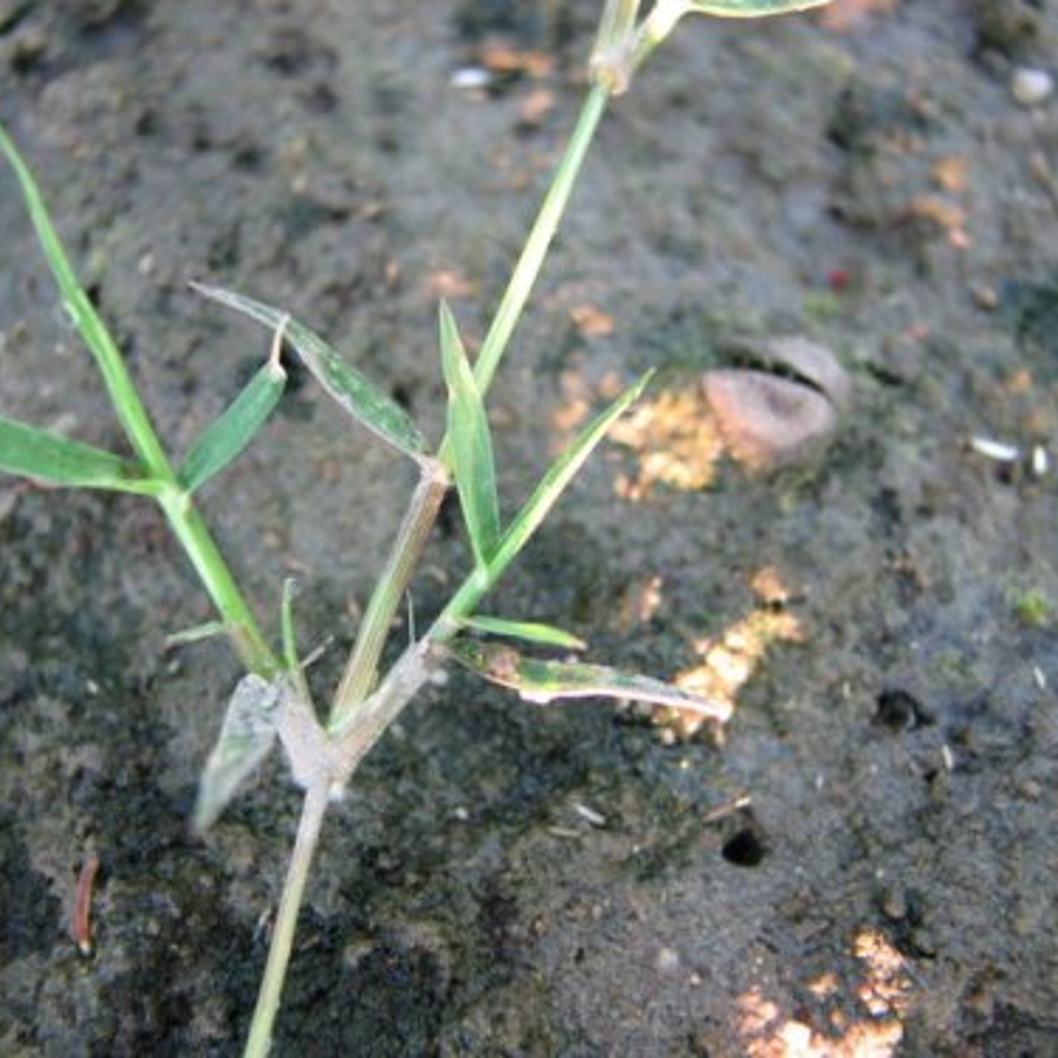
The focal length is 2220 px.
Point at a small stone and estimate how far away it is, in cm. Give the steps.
Location: (768, 418)
Edge pixels: (703, 390), (828, 441)
Apparent span = sqrt((828 - 703)^2 + (441 - 390)^2) = 135 px
Physical span: about 1.1 cm
Distance from the camera = focal length * physical span / apparent span = 2220 * 1.1 / 135 = 18.1 cm
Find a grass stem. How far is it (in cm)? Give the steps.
Location: (540, 238)
Edge pixels: (481, 390), (602, 86)
Apparent span = sqrt((602 - 481)^2 + (390 - 86)^2) = 327 px
Physical span: about 2.1 cm
Distance from the camera = focal length * physical span / apparent span = 2220 * 2.1 / 327 = 14.3 cm
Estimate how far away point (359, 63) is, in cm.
19.9
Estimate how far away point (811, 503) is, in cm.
17.7
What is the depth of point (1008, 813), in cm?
16.5
